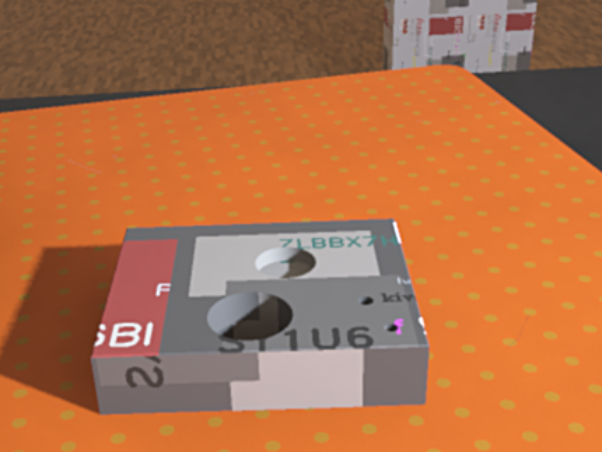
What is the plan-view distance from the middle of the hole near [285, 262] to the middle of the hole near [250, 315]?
1.3 in
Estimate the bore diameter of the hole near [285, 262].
0.8 in
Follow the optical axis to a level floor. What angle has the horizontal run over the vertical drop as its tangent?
61 degrees
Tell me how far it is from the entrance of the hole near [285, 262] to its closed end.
0.2 in
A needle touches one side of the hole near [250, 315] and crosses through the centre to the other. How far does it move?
1.1 in
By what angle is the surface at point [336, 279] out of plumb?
90 degrees
